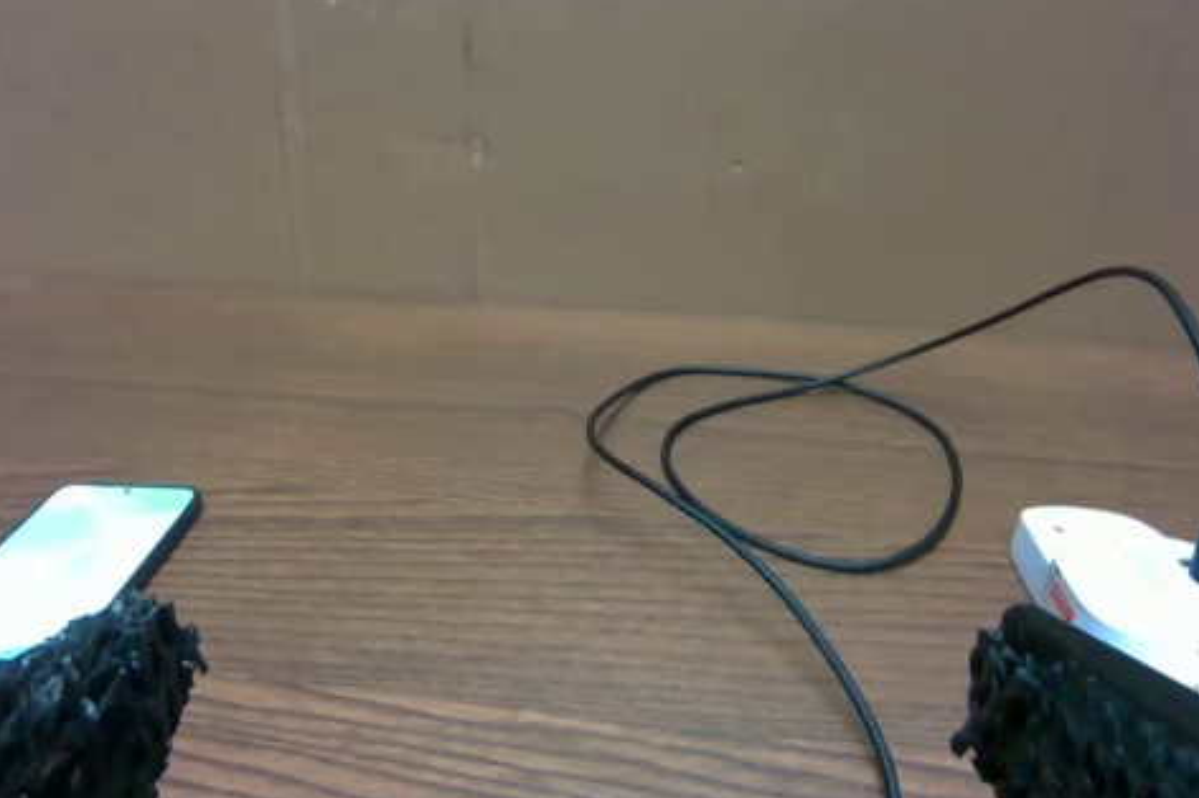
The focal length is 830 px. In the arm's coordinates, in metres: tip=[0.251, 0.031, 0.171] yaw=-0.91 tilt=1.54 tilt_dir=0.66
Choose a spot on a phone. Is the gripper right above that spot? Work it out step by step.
Phone: at (87, 547)
Going straight down, the gripper lands: below the image
Error right in the image ≈ -0.226 m
Error up in the image ≈ 0.218 m
Image right, in the arm's axes = (cos(yaw), sin(yaw)) = (cos(-0.91), sin(-0.91)) = (0.614, -0.790)
Image up, in the arm's axes = (-sin(yaw), cos(yaw)) = (0.790, 0.614)
Move = error right × image right + error up × image up = -0.226 × (0.614, -0.790) + 0.218 × (0.790, 0.614) = (0.033, 0.312) m
Goal = tip + move = (0.251, 0.031) + (0.033, 0.312) = (0.284, 0.343) m
Distance to move = √(0.033² + 0.312²) = 0.314 m
Lined up (within 0.02 m)? 0.314 ≥ 0.02, so no
